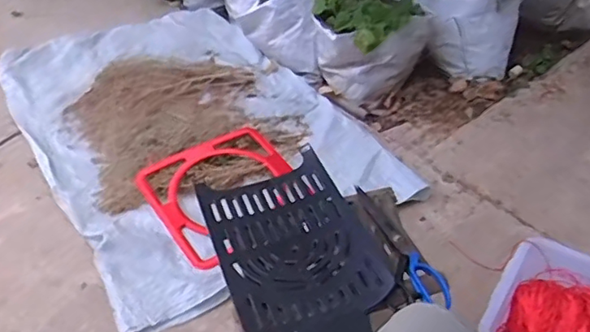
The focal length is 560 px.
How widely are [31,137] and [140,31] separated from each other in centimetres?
66.5

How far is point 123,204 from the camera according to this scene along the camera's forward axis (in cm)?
137.6

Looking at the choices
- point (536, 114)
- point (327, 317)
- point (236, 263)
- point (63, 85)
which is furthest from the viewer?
point (63, 85)

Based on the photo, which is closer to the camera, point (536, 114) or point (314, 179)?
point (314, 179)

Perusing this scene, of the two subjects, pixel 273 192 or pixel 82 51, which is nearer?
pixel 273 192

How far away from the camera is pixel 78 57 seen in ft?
6.435

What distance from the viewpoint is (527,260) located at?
3.659 feet

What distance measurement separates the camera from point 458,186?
139.7cm

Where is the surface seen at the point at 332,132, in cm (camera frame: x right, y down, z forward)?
(11.1, -9.4, 158.5)

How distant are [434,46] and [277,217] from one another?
1036 mm

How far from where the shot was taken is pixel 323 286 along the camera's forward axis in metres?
0.851

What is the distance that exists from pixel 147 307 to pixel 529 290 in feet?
2.529

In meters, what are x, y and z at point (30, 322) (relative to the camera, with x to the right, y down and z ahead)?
(-0.520, 0.312, 1.152)

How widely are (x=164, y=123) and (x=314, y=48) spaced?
54.2cm

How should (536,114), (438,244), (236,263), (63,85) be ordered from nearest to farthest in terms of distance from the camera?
(236,263) → (438,244) → (536,114) → (63,85)

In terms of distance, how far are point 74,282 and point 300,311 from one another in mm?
630

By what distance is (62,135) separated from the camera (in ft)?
5.345

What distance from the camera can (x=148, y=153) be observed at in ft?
4.850

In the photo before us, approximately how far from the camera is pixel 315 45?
1.797 meters

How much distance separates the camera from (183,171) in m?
1.424

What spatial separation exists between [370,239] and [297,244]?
0.122 m

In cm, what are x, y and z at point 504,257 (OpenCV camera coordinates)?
(46.6, 20.4, 119.4)

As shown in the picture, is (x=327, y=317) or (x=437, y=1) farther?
(x=437, y=1)
